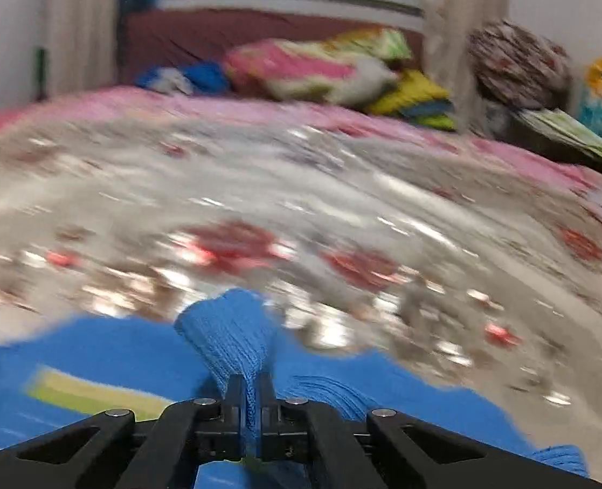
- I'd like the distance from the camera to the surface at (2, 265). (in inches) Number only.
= 11.6
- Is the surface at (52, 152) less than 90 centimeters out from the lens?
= Yes.
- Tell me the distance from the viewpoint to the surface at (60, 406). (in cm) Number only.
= 18.2
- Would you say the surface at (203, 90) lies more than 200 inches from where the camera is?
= No.
